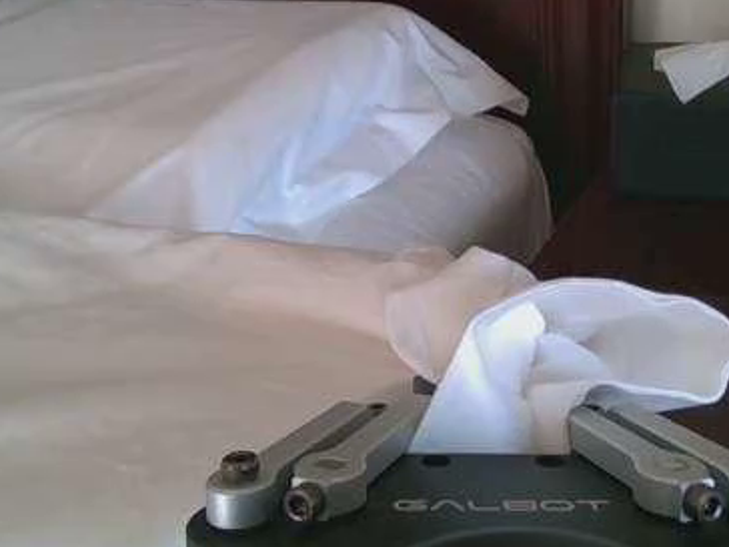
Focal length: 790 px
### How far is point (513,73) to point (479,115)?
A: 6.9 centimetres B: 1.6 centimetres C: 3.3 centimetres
A

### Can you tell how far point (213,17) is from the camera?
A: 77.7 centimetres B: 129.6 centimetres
A

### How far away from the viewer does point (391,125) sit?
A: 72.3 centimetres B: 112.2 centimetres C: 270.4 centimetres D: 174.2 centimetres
A

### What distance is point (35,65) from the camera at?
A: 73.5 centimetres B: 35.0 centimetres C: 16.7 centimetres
A

